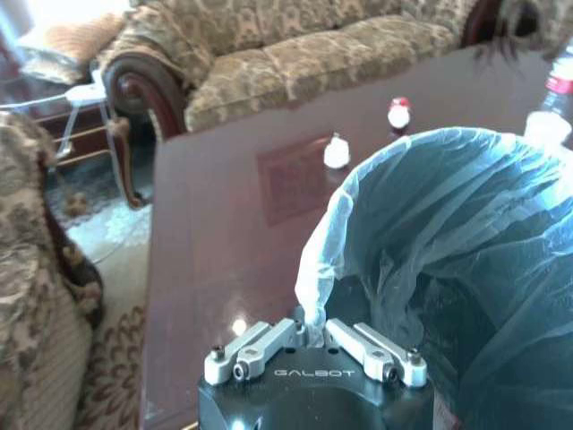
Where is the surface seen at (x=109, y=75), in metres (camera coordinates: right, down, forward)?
(-0.824, -0.489, 1.326)

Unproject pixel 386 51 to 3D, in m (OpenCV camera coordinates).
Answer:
(0.549, -0.713, 1.654)

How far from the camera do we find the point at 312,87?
1.56 meters

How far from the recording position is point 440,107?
1.02 meters

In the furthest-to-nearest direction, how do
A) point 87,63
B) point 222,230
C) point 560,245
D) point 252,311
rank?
point 87,63 → point 222,230 → point 252,311 → point 560,245

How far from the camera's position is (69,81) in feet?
5.21

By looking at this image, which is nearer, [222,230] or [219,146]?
[222,230]

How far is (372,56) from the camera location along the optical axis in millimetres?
1618

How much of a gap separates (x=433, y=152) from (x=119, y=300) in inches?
57.02

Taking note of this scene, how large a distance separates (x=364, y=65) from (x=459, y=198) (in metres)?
1.49

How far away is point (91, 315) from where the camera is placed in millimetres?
1160

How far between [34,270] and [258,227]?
0.65 metres

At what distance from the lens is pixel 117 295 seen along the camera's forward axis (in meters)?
1.35

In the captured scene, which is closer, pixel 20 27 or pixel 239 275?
pixel 239 275

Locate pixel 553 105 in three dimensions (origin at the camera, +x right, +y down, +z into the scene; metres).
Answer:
(0.793, -0.255, 0.871)

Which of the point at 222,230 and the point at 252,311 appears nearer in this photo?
the point at 252,311

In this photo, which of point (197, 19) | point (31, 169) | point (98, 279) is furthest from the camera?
point (197, 19)

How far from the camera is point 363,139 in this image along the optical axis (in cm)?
93.9

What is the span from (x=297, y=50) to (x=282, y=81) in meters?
0.29

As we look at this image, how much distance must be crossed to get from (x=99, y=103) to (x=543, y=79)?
6.284 feet

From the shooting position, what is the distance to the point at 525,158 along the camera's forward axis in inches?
9.07

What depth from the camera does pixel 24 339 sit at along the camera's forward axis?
0.71 m

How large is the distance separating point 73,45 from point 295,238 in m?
1.61
